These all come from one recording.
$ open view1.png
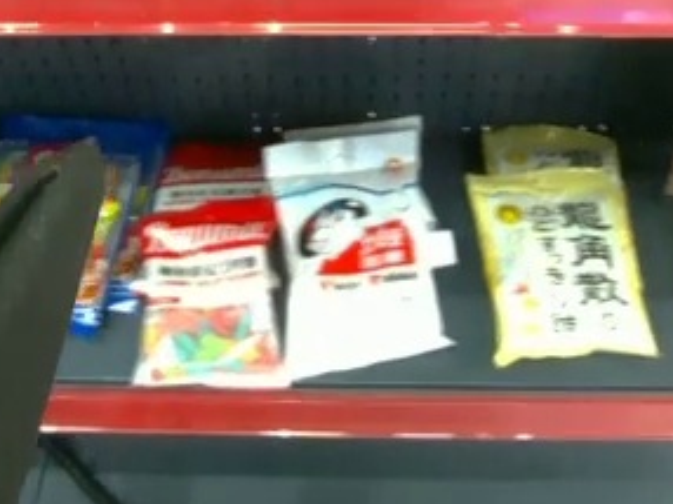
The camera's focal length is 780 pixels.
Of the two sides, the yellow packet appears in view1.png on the right.
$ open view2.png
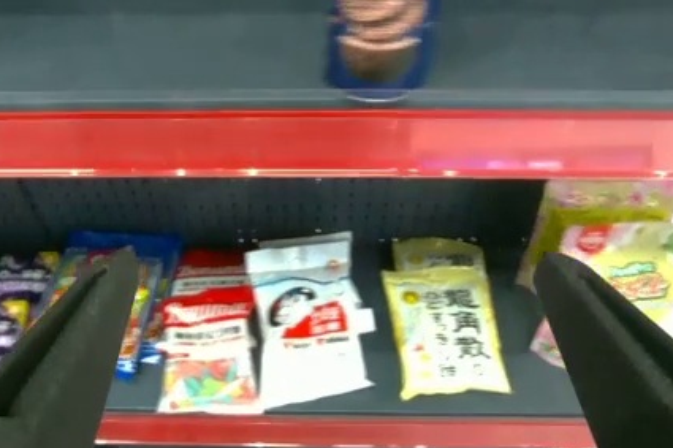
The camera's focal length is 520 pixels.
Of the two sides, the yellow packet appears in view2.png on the right.
